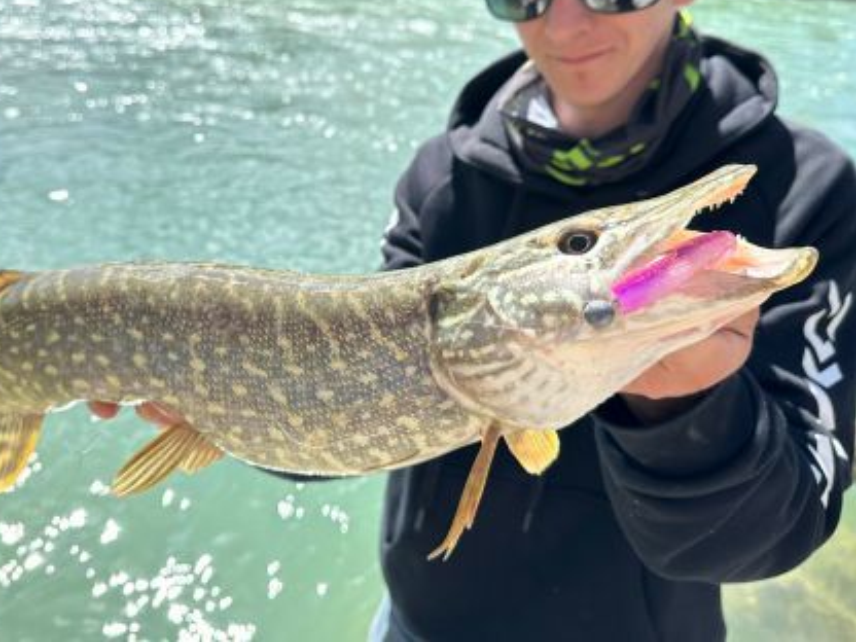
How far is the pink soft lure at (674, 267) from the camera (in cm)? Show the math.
Edges: (615, 303), (732, 233)
Actual span ≈ 5.4 cm
Span in the image = √((732 - 615)² + (303 - 233)²) = 136 px
Focal length ≈ 840 px
Distance = focal length · actual span / span in the image = 840 · 5.4 / 136 = 33.4 cm
